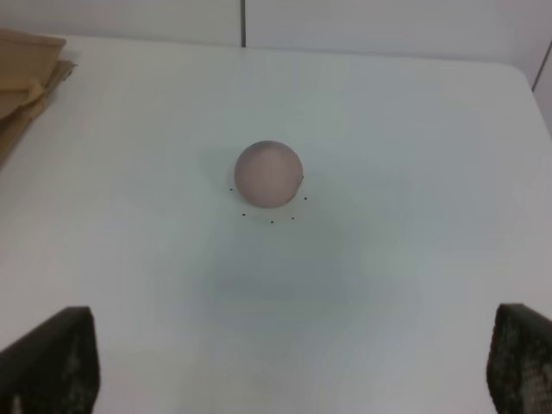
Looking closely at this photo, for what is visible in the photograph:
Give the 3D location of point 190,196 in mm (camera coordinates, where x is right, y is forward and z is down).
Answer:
(-87, 523, -12)

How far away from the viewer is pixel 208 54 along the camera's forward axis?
696 mm

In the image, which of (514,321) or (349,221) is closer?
(514,321)

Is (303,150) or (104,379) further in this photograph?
(303,150)

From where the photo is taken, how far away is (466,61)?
0.689m

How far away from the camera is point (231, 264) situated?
1.536 feet

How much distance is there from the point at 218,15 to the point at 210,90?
0.116 metres

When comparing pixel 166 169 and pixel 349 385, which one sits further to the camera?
pixel 166 169

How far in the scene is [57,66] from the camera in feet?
2.126

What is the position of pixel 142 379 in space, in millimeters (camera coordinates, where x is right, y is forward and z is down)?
(-101, 395, 129)

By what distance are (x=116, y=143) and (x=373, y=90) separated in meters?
0.310

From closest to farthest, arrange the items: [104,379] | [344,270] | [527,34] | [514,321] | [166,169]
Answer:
[514,321] → [104,379] → [344,270] → [166,169] → [527,34]

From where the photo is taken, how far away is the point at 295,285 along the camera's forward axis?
0.454 meters

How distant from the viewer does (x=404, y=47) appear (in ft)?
2.295

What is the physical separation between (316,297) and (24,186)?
1.026ft

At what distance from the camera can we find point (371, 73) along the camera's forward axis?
671 millimetres

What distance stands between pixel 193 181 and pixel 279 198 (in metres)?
0.100

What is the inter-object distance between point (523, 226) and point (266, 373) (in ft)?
0.929

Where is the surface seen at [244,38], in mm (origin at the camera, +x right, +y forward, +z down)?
(-45, 706, -227)

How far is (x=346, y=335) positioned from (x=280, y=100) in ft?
1.034

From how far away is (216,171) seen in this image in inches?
21.57

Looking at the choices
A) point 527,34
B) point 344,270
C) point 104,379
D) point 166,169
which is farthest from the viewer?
point 527,34

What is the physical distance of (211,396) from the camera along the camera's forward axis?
388 millimetres
